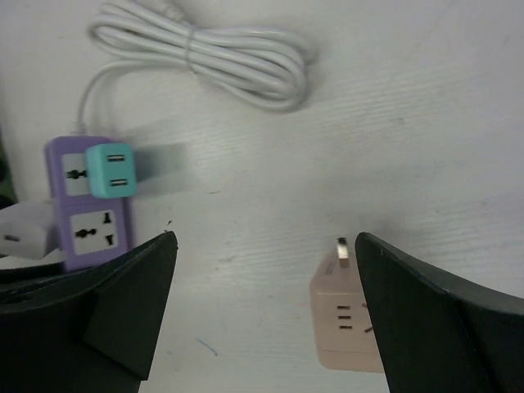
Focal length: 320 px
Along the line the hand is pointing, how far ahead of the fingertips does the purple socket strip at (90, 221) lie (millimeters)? Around 75 millimeters
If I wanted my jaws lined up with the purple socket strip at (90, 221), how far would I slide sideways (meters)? 0.15 meters to the left
